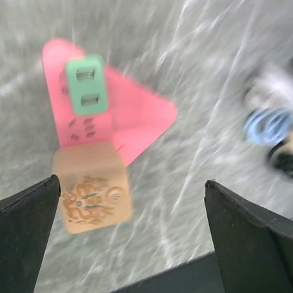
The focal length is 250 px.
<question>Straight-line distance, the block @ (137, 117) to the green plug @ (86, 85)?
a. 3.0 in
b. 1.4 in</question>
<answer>a</answer>
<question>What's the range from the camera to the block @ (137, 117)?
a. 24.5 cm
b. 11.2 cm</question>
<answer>a</answer>
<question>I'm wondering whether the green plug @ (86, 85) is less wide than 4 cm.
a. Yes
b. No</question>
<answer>a</answer>
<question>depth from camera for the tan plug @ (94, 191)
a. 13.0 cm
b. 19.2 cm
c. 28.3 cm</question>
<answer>b</answer>
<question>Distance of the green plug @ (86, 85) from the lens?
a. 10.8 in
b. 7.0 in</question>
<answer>b</answer>
